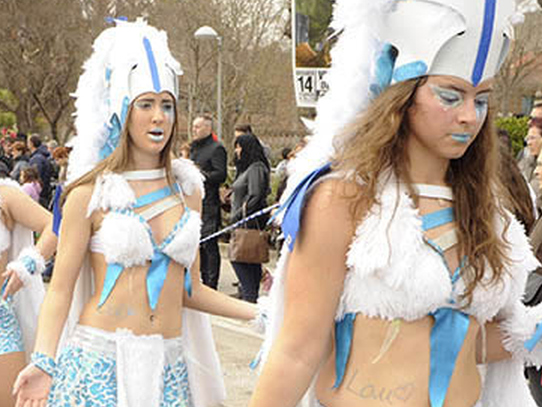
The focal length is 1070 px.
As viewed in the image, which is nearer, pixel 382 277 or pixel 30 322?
pixel 382 277

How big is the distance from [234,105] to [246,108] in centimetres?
101

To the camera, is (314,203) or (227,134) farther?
(227,134)

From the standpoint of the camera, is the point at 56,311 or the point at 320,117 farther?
the point at 56,311

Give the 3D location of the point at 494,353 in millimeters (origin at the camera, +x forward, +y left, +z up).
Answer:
(2759, -572, -386)

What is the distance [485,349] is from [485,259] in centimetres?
28

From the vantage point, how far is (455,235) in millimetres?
2604

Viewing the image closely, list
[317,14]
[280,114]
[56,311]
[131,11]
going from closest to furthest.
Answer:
[56,311]
[317,14]
[131,11]
[280,114]

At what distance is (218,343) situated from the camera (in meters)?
10.3

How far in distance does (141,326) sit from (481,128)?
1662mm

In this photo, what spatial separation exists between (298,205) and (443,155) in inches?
14.2

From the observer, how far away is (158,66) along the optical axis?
3.98 m

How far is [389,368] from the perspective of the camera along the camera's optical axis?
2485 mm

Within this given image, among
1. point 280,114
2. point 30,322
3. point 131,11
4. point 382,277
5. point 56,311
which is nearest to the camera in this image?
point 382,277

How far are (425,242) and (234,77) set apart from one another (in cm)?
3400

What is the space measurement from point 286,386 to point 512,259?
69 cm

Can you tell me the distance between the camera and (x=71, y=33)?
113 ft

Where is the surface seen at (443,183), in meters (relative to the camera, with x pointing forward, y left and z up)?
(2.65, -0.42, 0.05)

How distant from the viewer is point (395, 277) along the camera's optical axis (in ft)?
8.00

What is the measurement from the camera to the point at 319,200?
252 centimetres

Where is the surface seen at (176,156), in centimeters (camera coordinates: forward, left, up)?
(431, 38, 19)

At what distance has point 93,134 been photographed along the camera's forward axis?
414 cm

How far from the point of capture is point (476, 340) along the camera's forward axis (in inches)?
107
